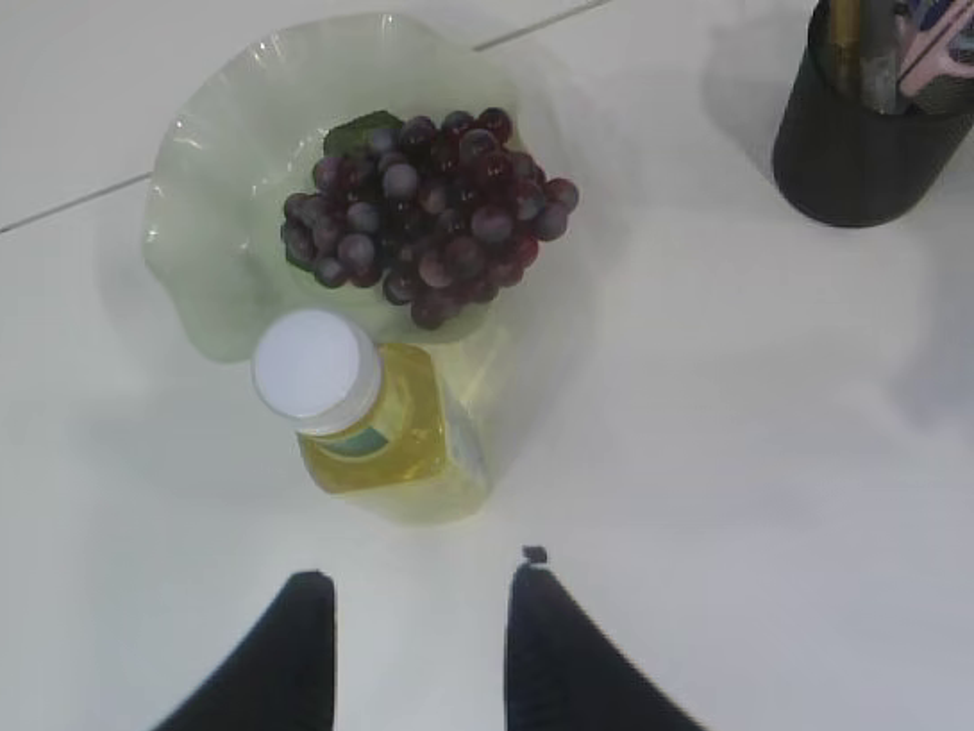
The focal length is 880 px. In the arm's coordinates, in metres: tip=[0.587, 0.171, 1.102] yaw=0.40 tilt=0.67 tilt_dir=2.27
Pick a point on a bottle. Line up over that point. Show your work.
Bottle: pixel (376, 420)
Where the gripper would land: (564, 650)
Gap right in the picture ≈ -0.054 m
Gap up in the picture ≈ 0.078 m
Picture right, in the arm's axes = (cos(yaw), sin(yaw)) = (cos(0.40), sin(0.40)) = (0.921, 0.389)
Picture up, in the arm's axes = (-sin(yaw), cos(yaw)) = (-0.389, 0.921)
Move = gap right × picture right + gap up × picture up = -0.054 × (0.921, 0.389) + 0.078 × (-0.389, 0.921) = (-0.080, 0.051) m
Target = tip + move = (0.587, 0.171) + (-0.080, 0.051) = (0.507, 0.222) m
Distance to move = √((-0.080)² + 0.051²) = 0.095 m
Lined up already (within 0.02 m)? 0.095 ≥ 0.02, so no
